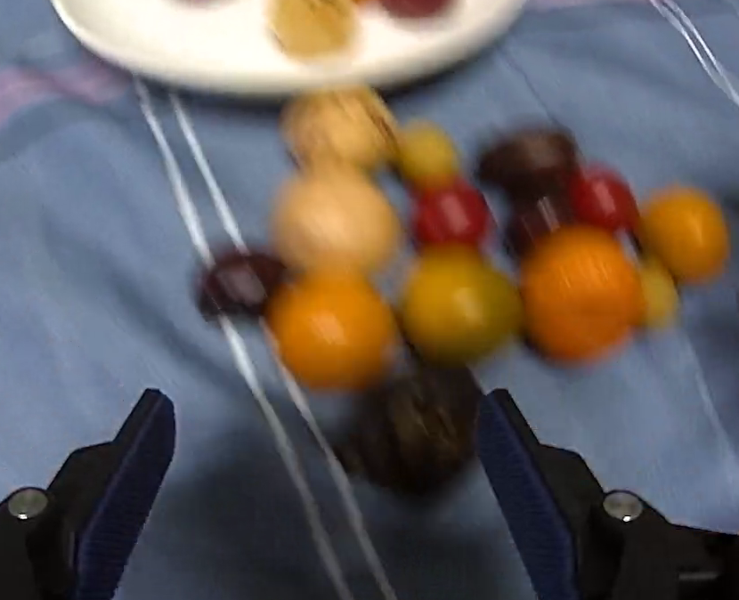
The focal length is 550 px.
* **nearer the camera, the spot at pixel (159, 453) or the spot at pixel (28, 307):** spot at pixel (159, 453)
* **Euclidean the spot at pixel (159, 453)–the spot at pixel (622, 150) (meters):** 0.229
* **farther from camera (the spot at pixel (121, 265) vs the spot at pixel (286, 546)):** spot at pixel (121, 265)
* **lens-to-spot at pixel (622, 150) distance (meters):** 0.230
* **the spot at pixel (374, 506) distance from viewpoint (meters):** 0.168
